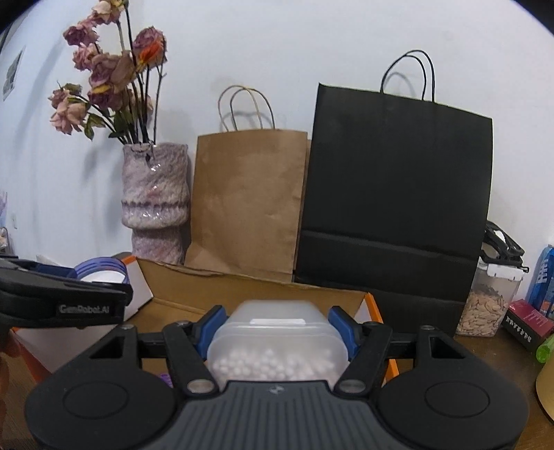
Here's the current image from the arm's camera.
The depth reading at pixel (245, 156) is 39 cm.
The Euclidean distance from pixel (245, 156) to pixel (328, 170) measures 14 cm.
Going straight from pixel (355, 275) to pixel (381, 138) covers 18 cm.
